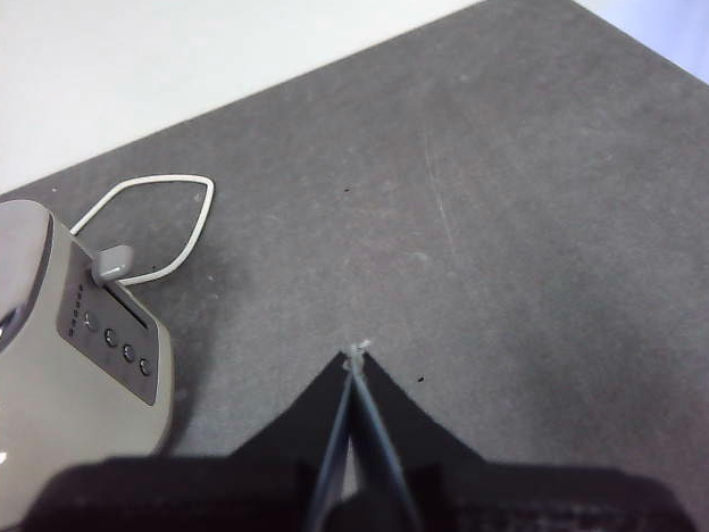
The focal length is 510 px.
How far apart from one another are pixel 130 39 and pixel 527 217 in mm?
535

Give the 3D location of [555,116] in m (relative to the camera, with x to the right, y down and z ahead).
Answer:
(0.212, -0.158, 0.540)

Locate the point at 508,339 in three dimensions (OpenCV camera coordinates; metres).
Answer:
(0.118, 0.056, 0.392)

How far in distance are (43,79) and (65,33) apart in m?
0.071

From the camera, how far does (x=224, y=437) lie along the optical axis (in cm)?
40.5

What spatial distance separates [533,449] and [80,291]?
316 mm

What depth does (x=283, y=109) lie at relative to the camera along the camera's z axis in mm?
698

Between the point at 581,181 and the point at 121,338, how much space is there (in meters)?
0.411

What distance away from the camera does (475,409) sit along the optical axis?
36.4 centimetres

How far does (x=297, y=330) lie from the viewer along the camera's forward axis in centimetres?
45.2

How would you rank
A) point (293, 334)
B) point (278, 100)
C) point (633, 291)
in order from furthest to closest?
point (278, 100) → point (293, 334) → point (633, 291)

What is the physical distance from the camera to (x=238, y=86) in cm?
73.1

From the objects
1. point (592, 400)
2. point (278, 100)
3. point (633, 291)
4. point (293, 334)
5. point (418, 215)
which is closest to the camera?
point (592, 400)

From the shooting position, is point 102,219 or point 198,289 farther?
point 102,219

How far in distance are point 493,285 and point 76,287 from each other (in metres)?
0.310

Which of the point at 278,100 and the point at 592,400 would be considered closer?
the point at 592,400

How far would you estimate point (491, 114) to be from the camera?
571 millimetres

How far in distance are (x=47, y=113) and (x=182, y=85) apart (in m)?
0.180

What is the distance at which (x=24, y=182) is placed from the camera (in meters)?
0.753

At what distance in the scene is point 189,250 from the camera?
559mm

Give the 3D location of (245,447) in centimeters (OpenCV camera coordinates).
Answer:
(-1.7, 2.9, 8.3)

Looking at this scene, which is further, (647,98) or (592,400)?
(647,98)

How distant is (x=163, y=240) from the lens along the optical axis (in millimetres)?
587
